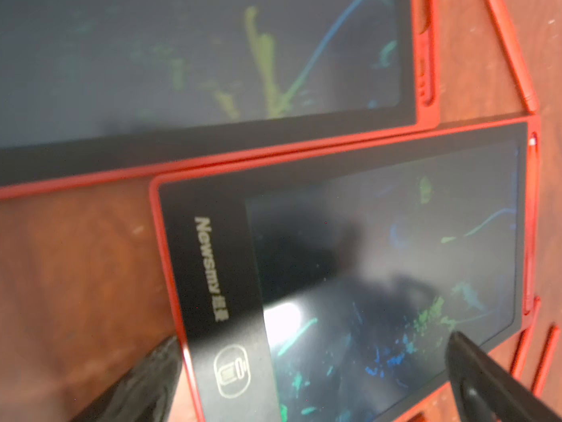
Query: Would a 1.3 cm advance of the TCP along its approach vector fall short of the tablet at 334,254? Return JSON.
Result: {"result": true}
